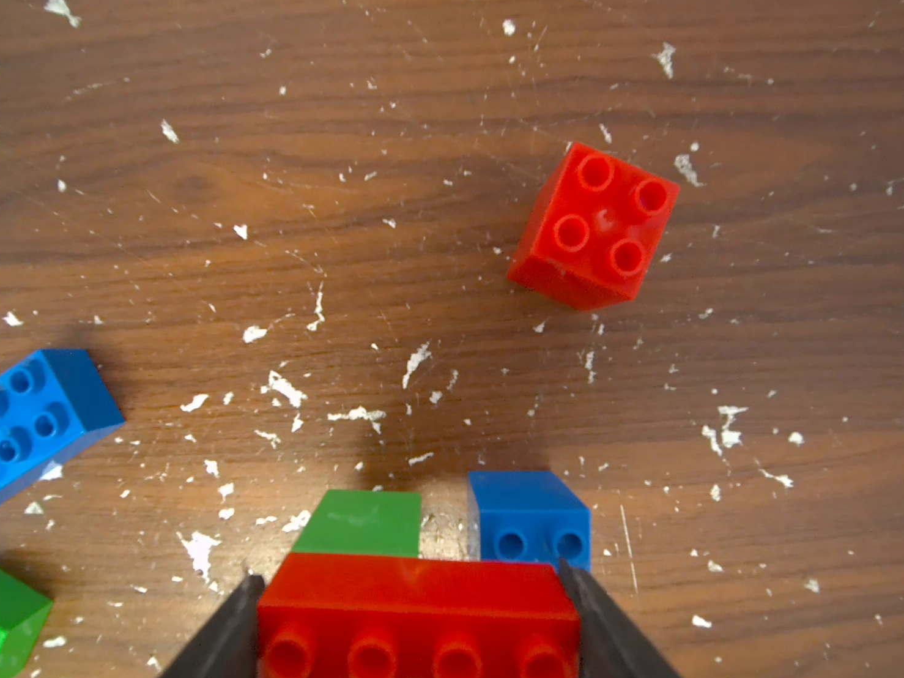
- Approach-axis distance from fingertips to the small blue brick near (527,516), please.
- About 1 inch.
- Is the small blue brick near (527,516) right of the gripper or left of it?
- Right.
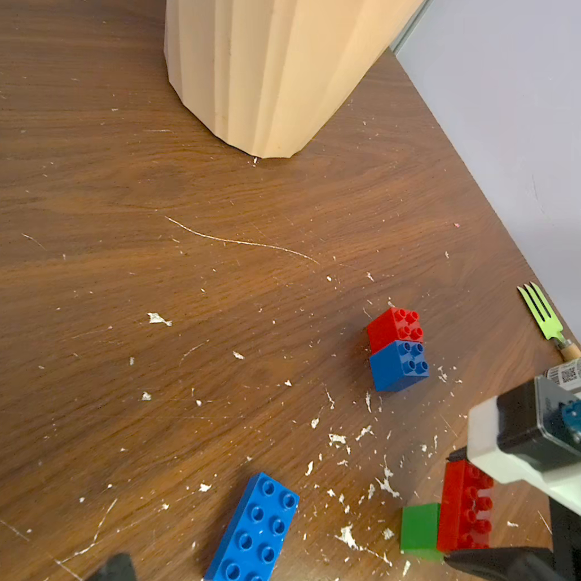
- Approach-axis distance from fingertips to the green brick near (417,517), please.
- About 6 inches.
- Is the beige flower pot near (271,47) right of the gripper or left of it?
- Left.
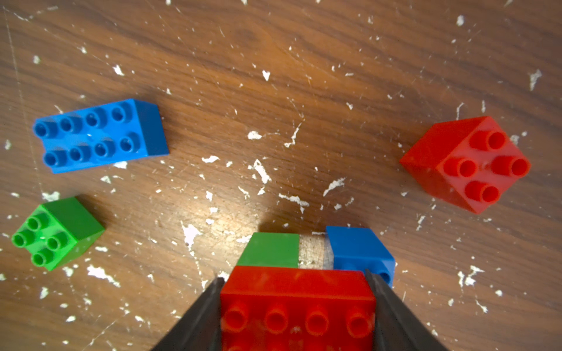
- Approach-axis distance from fingertips to the small blue brick near (106,134), please.
- About 2 inches.
- Is the small blue brick near (106,134) right of the gripper or left of it?
- Left.
